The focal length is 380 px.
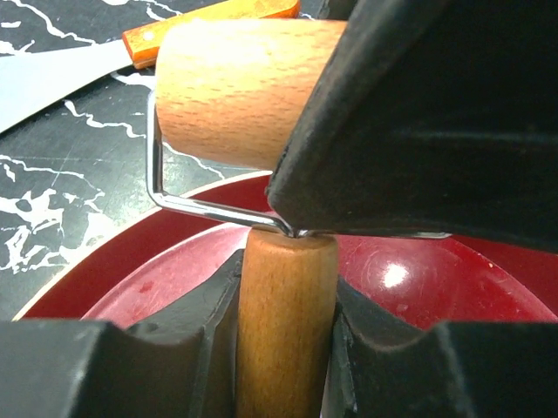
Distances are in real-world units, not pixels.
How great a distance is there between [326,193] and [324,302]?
0.028 metres

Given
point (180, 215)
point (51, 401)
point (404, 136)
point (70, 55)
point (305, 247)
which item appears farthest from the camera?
point (70, 55)

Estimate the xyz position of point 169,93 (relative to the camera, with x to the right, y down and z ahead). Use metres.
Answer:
(-0.020, -0.021, 0.068)

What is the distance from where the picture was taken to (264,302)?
80 mm

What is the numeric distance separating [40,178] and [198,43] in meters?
0.173

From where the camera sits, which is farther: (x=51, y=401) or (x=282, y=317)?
(x=282, y=317)

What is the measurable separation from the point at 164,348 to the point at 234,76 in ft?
0.149

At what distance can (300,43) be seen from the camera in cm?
6.6

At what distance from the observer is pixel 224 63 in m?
0.066

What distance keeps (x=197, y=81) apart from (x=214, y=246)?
12.6 centimetres

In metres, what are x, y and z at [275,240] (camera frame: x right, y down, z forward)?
(-0.001, 0.007, 0.080)

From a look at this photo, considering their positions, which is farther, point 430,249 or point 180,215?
point 430,249

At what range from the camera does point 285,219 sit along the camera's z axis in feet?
0.253

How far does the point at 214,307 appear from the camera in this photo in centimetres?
8.7

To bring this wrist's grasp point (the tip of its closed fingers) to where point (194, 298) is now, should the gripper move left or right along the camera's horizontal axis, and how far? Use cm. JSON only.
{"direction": "left", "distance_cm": 2.0}

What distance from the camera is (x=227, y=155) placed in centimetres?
7.3

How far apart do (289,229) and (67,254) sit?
0.483ft

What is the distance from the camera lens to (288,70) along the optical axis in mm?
65

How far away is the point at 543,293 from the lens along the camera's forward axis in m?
0.182

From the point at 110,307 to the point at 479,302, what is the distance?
0.177 meters

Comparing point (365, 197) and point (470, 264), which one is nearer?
point (365, 197)

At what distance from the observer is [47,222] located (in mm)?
189

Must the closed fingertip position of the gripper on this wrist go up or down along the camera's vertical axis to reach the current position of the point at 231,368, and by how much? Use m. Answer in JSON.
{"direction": "down", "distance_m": 0.021}

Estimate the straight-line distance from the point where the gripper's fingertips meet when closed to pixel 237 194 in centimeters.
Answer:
4.3

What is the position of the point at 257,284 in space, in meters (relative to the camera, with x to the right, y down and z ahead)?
(-0.004, 0.016, 0.080)

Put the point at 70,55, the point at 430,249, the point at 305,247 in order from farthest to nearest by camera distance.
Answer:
the point at 70,55 → the point at 430,249 → the point at 305,247

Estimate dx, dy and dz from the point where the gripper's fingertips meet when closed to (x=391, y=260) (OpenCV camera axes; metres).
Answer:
(0.058, 0.007, 0.041)
